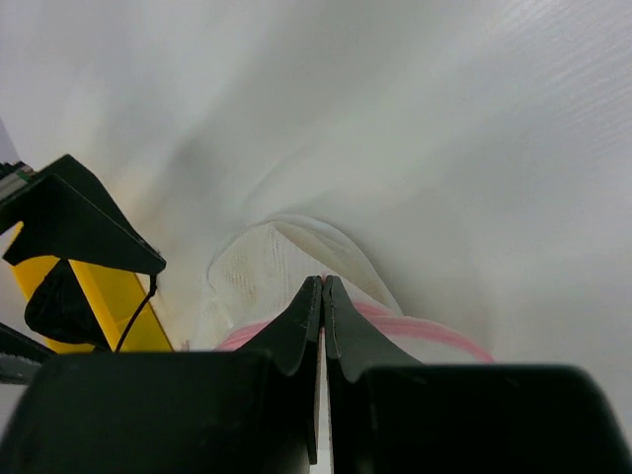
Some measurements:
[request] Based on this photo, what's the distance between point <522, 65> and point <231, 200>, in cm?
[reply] around 23.3 centimeters
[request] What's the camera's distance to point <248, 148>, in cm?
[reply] around 30.1 centimeters
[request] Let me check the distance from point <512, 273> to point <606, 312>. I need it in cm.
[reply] around 4.6 centimeters
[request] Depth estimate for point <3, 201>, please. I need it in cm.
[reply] around 18.7 centimeters
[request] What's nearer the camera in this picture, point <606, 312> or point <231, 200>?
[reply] point <606, 312>
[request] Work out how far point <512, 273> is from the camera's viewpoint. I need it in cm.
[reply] around 20.8 centimeters
